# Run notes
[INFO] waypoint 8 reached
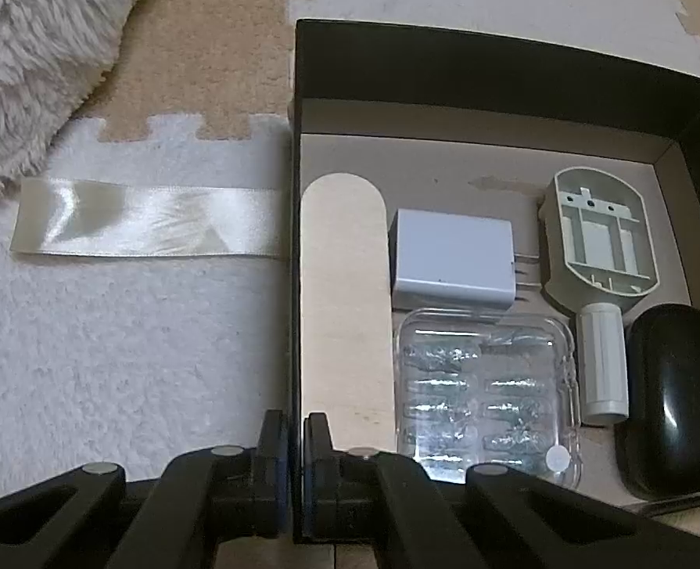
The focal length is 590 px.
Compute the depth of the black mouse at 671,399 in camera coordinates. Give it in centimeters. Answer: 20.1
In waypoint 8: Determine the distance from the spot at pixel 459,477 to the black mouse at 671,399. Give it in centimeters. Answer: 9.0
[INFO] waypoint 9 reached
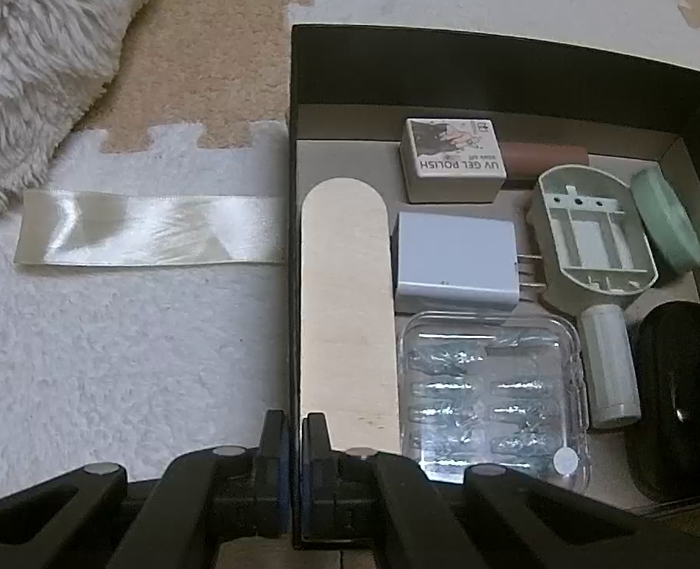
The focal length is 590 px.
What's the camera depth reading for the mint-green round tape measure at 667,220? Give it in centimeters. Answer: 22.0
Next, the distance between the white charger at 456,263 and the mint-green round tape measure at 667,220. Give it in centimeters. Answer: 9.8
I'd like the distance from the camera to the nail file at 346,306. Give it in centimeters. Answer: 21.0
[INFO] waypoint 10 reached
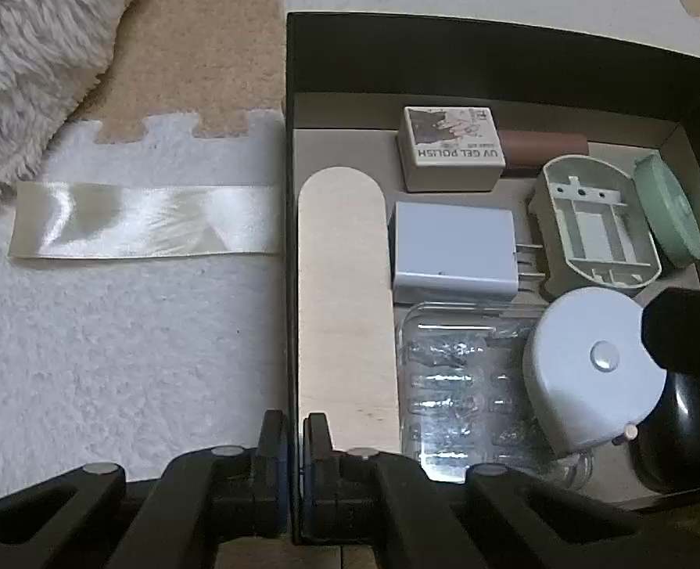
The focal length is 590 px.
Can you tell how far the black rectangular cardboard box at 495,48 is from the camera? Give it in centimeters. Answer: 21.2
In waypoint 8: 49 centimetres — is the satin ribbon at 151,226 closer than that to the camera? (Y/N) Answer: Y.
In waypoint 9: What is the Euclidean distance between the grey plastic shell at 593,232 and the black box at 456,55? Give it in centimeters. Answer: 9.2
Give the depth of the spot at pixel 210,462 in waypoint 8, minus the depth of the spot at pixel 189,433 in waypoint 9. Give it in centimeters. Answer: -9.9
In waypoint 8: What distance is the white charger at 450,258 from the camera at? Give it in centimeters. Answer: 21.4
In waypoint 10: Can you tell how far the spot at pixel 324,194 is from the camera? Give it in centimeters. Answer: 22.3
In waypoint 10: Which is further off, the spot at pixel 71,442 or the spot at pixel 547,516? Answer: spot at pixel 71,442
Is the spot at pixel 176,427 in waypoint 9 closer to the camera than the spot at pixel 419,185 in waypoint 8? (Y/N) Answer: Y.
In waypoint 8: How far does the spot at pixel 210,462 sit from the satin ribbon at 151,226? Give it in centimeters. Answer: 14.8
